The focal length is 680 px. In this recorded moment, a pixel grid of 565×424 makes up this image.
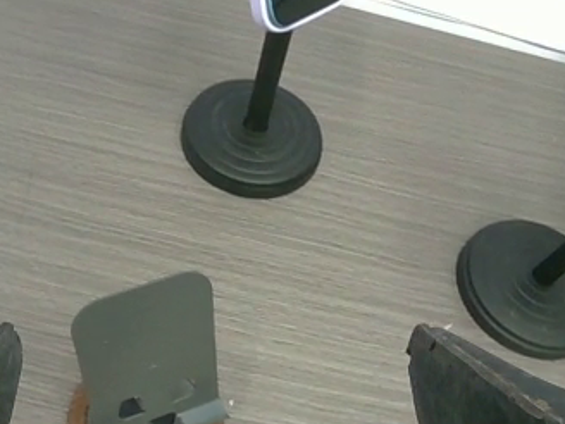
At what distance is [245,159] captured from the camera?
0.508 meters

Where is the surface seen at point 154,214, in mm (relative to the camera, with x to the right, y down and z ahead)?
(-93, 2, 483)

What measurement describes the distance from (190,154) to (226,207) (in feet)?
0.167

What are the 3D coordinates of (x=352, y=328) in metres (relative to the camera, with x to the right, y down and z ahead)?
(0.047, 0.080, 0.465)

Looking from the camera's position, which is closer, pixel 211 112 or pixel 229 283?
pixel 229 283

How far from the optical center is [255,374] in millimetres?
429

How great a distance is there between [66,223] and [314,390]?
0.205 m

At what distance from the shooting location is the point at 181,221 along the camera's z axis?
485mm

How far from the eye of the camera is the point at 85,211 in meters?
0.473

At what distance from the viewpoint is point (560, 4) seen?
2.271 ft

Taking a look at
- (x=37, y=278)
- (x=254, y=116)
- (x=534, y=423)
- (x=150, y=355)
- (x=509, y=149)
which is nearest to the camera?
(x=534, y=423)

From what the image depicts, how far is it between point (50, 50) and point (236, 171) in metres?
0.195

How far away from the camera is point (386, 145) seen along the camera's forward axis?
57.0 centimetres

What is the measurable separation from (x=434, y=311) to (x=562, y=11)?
377 mm

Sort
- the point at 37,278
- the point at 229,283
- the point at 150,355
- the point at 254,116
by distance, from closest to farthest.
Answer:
1. the point at 150,355
2. the point at 37,278
3. the point at 229,283
4. the point at 254,116

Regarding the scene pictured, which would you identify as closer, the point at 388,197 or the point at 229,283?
the point at 229,283

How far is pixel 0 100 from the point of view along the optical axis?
1.686 ft

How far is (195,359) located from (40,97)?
11.46 inches

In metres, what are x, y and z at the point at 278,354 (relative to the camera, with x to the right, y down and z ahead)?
(-0.003, 0.094, 0.442)

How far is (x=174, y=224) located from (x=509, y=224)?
0.827ft

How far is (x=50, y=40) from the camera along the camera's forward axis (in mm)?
561

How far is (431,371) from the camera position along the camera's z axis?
5.42 inches
